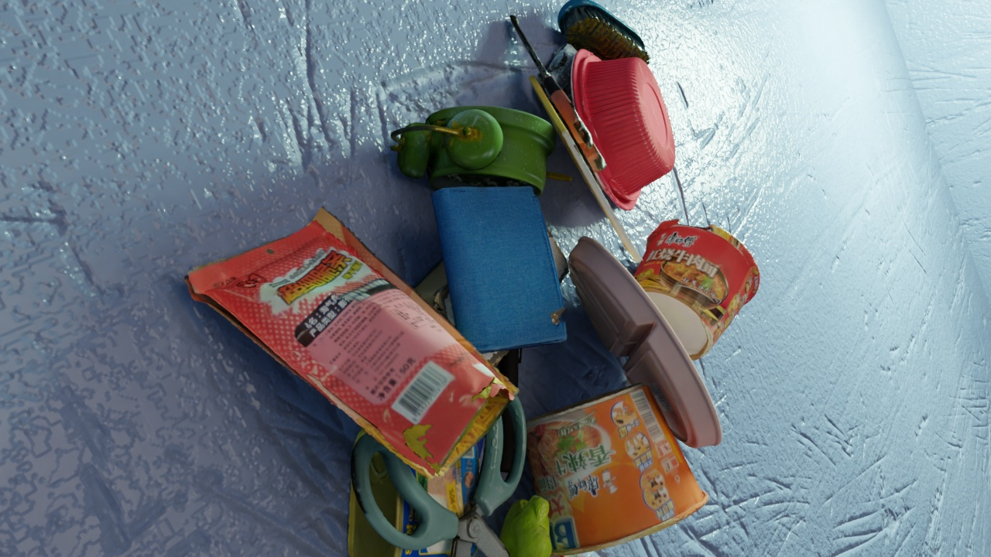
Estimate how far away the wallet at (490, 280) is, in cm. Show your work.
Edges: (486, 186), (516, 349)
True span parallel to the image plane ≈ 13.3 cm
Span in the image = √((516 − 486)² + (349 − 186)²) = 166 px
Focal length ≈ 710 px
Distance from the camera = focal length × true span ÷ span in the image = 710 × 13.3 ÷ 166 = 56.9 cm
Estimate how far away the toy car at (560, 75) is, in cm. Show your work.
Edges: (572, 45), (566, 95)
True span parallel to the image plane ≈ 5.7 cm
Span in the image = √((572 − 566)² + (95 − 45)²) = 50 px
Distance from the camera = focal length × true span ÷ span in the image = 710 × 5.7 ÷ 50 = 80.9 cm
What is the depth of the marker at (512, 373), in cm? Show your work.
Edges: (511, 350), (501, 471)
True span parallel to the image plane ≈ 11.1 cm
Span in the image = √((511 − 501)² + (471 − 350)²) = 121 px
Distance from the camera = focal length × true span ÷ span in the image = 710 × 11.1 ÷ 121 = 65.1 cm
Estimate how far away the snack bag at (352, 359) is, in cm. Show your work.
Edges: (244, 251), (481, 437)
True span parallel to the image plane ≈ 20.3 cm
Span in the image = √((481 − 244)² + (437 − 251)²) = 301 px
Distance from the camera = focal length × true span ÷ span in the image = 710 × 20.3 ÷ 301 = 47.9 cm
